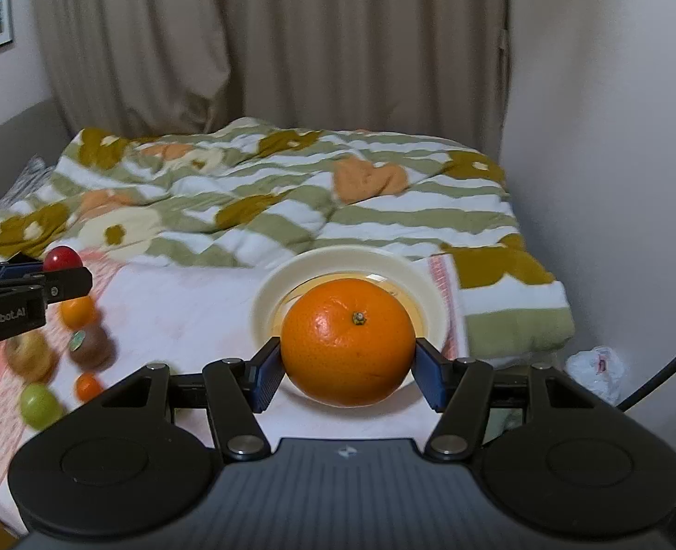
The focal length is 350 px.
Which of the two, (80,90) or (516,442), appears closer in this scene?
(516,442)

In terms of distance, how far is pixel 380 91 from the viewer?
126.3 centimetres

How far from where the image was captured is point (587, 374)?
56.0 cm

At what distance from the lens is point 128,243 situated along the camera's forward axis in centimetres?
79.7

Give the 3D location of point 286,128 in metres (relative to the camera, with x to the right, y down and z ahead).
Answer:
(-0.231, -0.645, 1.426)

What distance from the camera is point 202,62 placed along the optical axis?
1.106 metres

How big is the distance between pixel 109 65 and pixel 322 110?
104.4 cm

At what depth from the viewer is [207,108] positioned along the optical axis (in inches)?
49.94

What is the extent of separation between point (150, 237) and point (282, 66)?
905 mm

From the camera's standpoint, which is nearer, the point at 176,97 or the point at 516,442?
the point at 516,442

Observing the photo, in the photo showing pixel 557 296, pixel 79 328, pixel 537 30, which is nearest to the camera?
pixel 79 328

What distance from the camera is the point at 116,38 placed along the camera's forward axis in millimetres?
1008

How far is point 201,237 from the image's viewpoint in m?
0.811

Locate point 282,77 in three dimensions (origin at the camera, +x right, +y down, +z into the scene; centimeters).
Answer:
(-23.7, -81.6, 126.7)

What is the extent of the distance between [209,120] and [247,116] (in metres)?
0.170

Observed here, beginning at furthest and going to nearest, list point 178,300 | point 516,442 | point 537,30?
point 537,30 > point 178,300 > point 516,442

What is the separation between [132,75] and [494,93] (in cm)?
150.6

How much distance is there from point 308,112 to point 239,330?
126.4cm

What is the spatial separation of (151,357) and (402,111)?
4.391 ft

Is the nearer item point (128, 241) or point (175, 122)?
point (128, 241)

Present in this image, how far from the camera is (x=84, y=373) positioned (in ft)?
1.040

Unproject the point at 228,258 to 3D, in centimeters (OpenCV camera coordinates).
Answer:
(-22.4, -3.3, 68.8)

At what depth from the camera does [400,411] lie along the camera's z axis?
292 mm
